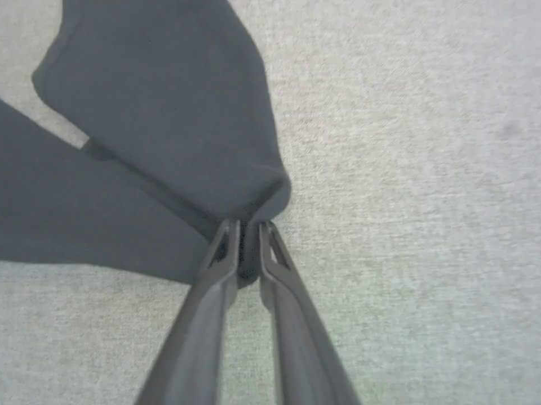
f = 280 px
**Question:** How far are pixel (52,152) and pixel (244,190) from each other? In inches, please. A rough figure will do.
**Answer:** Around 4 inches, point to point.

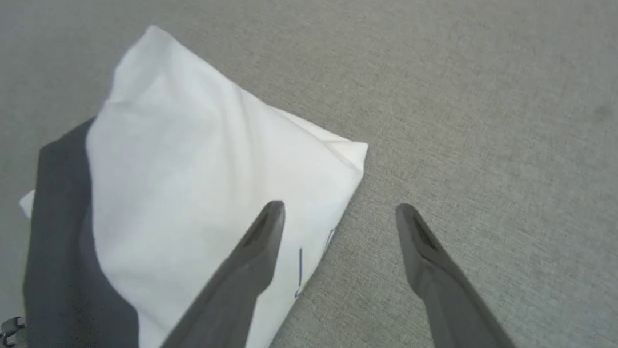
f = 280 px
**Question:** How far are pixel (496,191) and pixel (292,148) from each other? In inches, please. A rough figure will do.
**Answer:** Around 5 inches, point to point.

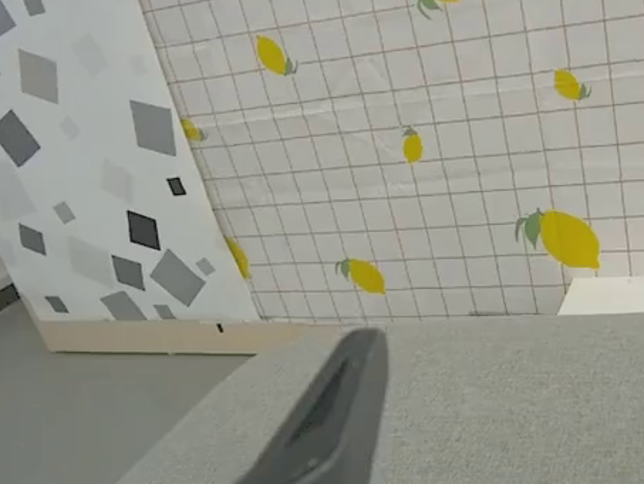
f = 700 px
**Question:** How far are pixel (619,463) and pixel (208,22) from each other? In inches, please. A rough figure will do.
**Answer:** Around 37 inches, point to point.

